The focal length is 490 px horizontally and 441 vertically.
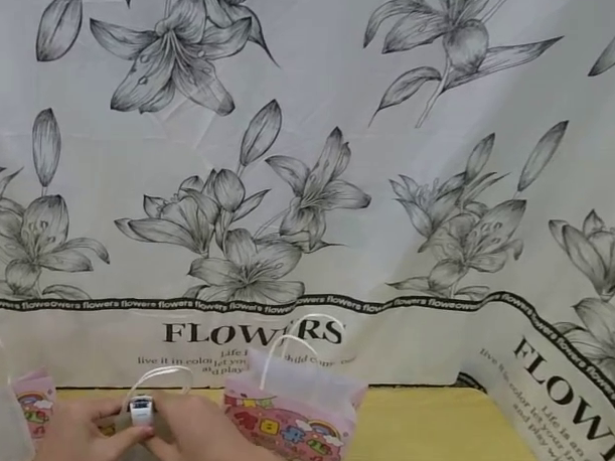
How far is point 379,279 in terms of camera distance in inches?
28.50

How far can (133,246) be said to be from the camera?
0.609 metres

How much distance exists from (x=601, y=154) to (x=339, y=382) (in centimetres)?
44.1

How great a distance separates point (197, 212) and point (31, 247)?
0.221 meters

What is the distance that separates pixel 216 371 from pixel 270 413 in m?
0.225

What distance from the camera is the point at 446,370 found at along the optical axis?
88.3 centimetres

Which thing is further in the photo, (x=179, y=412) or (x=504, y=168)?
(x=504, y=168)

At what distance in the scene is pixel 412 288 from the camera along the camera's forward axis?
751 millimetres

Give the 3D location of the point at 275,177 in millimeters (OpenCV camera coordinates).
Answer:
(-40, -70, 601)

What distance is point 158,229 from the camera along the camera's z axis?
0.607 meters

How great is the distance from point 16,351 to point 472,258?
686 millimetres

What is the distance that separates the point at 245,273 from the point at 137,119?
0.887 ft

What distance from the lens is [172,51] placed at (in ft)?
1.645

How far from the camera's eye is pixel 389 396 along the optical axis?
0.849m

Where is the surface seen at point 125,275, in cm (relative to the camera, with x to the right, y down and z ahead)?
(-24.7, 6.8, 63.0)

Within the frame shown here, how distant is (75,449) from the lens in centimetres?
41.1

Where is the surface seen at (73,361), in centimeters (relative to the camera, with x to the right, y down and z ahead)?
(-36.4, 22.9, 69.3)

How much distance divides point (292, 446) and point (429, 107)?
1.535ft

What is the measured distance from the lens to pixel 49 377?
49.7cm
